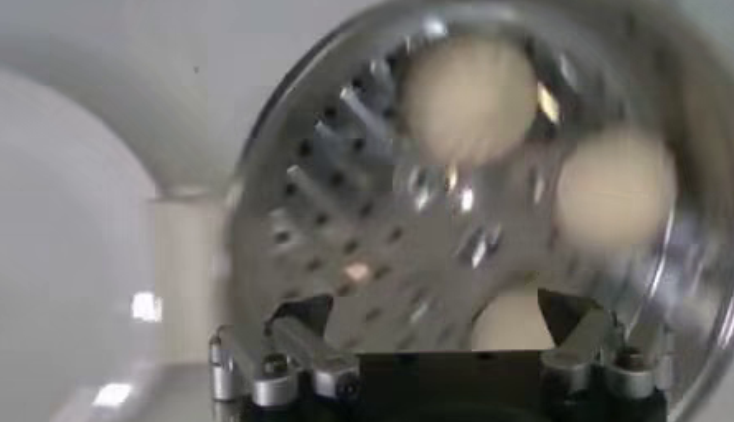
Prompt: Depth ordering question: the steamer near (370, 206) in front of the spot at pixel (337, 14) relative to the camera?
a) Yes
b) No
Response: a)

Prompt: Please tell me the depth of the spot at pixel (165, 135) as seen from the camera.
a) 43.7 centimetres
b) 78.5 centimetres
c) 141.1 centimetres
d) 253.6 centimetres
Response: a)

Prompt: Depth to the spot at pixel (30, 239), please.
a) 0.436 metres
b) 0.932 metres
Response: a)

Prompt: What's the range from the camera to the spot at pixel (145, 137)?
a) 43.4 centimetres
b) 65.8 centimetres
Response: a)

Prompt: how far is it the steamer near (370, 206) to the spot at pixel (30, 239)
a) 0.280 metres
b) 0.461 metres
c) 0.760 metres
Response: a)

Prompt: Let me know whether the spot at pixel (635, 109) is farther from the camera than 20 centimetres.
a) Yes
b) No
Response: a)

